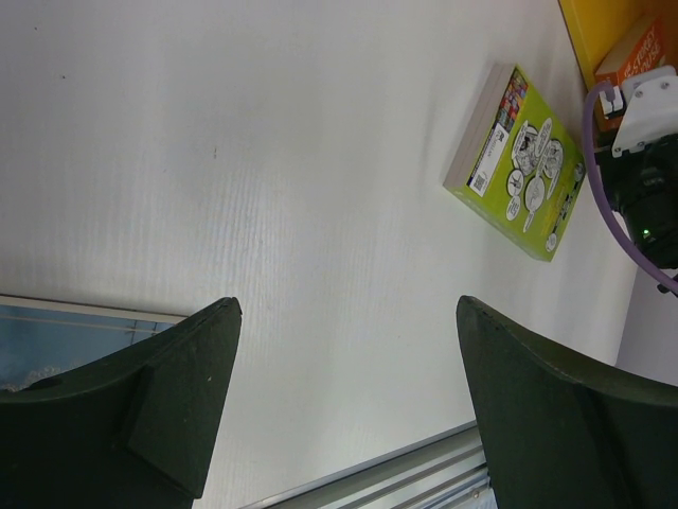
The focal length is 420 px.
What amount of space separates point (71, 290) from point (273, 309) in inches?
5.12

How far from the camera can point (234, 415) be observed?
0.31 m

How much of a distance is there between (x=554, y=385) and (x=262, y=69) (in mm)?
259

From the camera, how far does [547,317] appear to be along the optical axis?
0.56 metres

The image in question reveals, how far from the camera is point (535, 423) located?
0.277 ft

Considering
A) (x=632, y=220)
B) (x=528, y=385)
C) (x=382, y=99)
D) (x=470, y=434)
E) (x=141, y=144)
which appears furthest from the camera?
(x=470, y=434)

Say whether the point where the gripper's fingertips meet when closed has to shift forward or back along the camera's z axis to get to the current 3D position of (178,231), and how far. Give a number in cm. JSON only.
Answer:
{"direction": "forward", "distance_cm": 11.0}

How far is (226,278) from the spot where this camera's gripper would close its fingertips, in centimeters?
15.7

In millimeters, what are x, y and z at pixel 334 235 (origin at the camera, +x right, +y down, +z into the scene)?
(-8, -15, 329)

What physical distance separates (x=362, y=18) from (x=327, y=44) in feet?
0.12

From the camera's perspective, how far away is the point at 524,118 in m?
0.40

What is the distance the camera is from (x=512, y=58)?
41.2 cm

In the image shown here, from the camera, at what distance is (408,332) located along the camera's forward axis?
40.1cm

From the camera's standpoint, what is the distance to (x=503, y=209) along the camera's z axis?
0.41m

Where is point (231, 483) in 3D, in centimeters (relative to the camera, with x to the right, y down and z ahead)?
(-8.8, 17.7, 31.9)

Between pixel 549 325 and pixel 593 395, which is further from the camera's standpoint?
pixel 549 325

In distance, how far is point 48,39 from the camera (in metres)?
0.20

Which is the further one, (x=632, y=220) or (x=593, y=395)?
(x=632, y=220)

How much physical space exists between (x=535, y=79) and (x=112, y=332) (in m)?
0.46

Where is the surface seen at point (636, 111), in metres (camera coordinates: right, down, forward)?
(0.272, -0.133, 0.381)

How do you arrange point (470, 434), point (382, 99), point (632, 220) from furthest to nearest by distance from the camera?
point (470, 434)
point (632, 220)
point (382, 99)

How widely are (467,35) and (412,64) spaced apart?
0.07 metres

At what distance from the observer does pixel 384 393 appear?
1.307ft

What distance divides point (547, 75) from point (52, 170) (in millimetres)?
470

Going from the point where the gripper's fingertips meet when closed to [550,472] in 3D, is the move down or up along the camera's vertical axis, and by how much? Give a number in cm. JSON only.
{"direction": "down", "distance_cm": 2.2}

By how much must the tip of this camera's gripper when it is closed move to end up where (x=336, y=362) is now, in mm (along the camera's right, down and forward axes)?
(-8, 73, 207)
